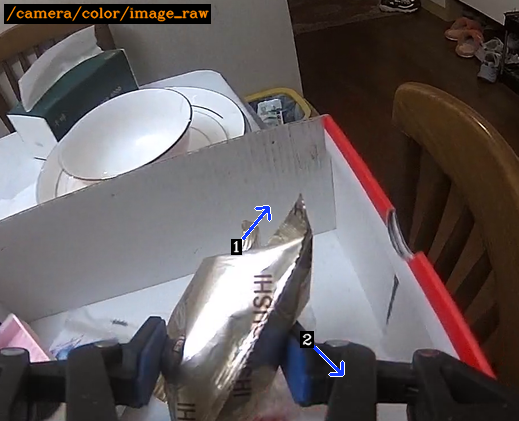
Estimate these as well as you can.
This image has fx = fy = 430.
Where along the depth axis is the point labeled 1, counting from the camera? 29.9 cm
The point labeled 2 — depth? 8.2 cm
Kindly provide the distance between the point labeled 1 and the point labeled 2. 22.0 cm
